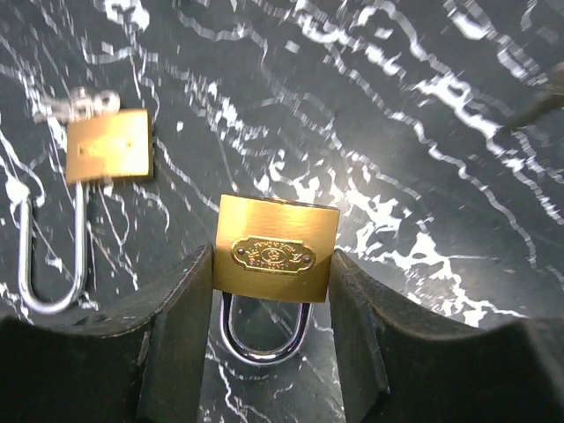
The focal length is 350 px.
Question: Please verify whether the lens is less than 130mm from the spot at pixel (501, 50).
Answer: No

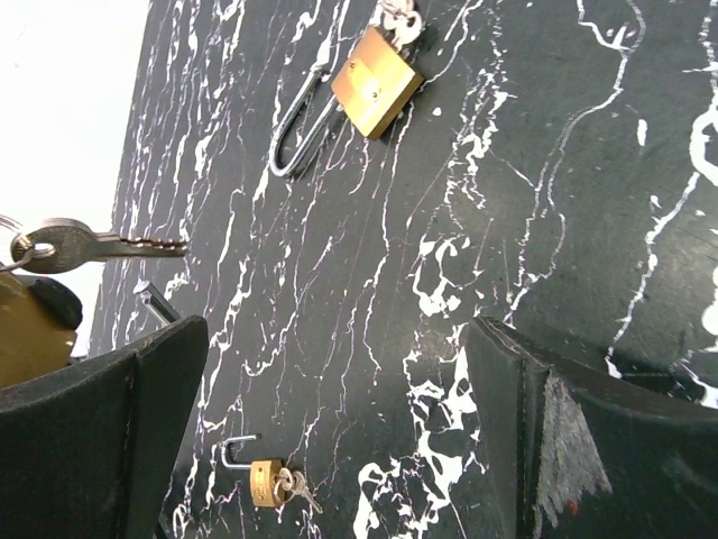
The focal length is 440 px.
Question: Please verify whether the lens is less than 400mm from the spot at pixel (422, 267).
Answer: Yes

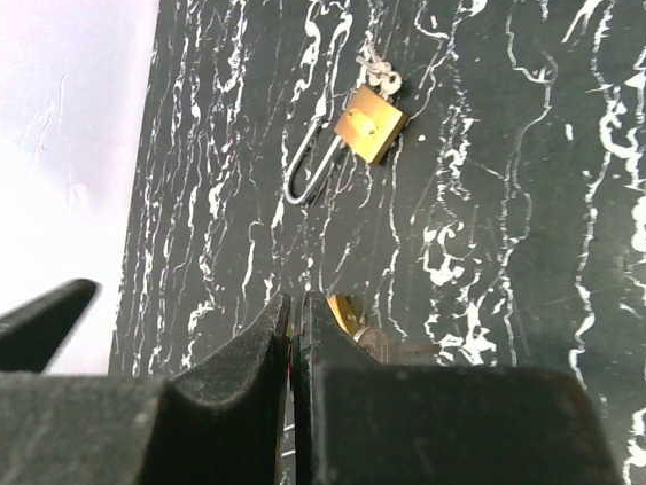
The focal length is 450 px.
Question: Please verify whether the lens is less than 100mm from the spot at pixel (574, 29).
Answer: No

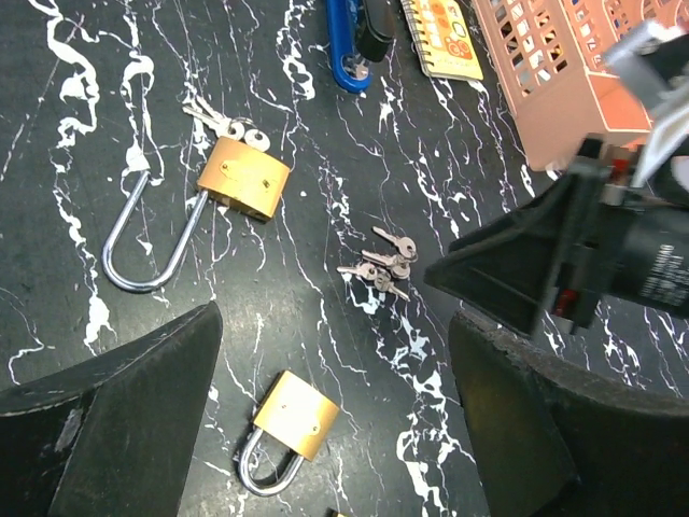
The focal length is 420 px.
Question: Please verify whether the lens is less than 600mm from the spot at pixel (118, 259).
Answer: Yes

